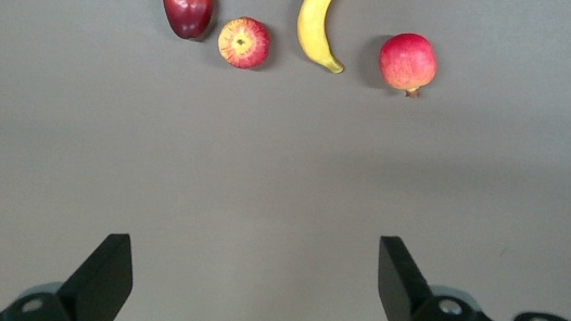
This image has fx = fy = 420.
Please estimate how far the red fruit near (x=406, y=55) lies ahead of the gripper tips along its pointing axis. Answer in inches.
The approach-axis offset between the TCP and the red fruit near (x=406, y=55) is 15.4 in.
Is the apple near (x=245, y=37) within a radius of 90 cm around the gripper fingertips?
Yes
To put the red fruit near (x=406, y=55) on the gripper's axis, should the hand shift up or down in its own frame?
To aim directly at the red fruit near (x=406, y=55), the end effector must shift, in its own frame, up.
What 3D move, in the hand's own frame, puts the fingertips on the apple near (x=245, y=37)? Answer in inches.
The hand-frame displacement from the fingertips to the apple near (x=245, y=37) is 1.5 in to the left, 4.3 in up and 16.2 in forward.
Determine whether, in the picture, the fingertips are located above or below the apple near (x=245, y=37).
The fingertips appear below the apple near (x=245, y=37) in the picture.
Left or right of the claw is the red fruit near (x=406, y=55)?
Relative to my fingers, the red fruit near (x=406, y=55) is on my right.
